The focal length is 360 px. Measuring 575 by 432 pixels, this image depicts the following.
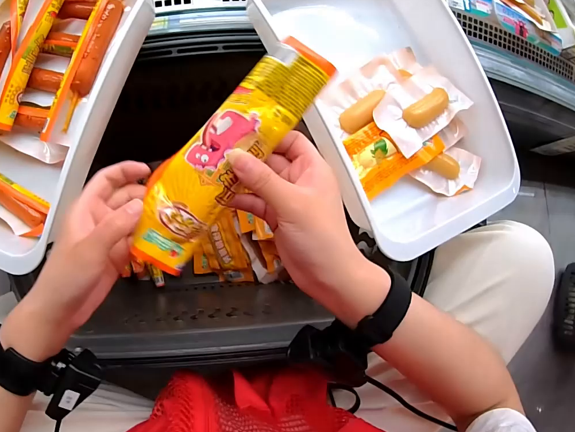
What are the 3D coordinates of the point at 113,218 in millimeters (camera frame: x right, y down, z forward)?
(-108, -1, 204)

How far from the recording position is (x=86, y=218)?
21.9 centimetres

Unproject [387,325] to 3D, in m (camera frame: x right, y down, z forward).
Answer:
(0.074, 0.076, 0.241)

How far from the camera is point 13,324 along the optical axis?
189mm

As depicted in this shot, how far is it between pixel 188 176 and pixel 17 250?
215 millimetres

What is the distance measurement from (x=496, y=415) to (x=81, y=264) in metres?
0.340

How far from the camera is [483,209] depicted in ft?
1.079

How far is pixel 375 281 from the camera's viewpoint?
239 millimetres

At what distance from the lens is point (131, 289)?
0.597 meters

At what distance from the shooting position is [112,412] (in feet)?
1.061

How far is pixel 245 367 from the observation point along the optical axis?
0.398 m

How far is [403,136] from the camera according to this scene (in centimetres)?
35.5

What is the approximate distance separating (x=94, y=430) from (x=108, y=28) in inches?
16.90

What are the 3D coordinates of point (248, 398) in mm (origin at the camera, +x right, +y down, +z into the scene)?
(-37, 190, 334)

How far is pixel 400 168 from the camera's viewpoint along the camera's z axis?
14.20 inches
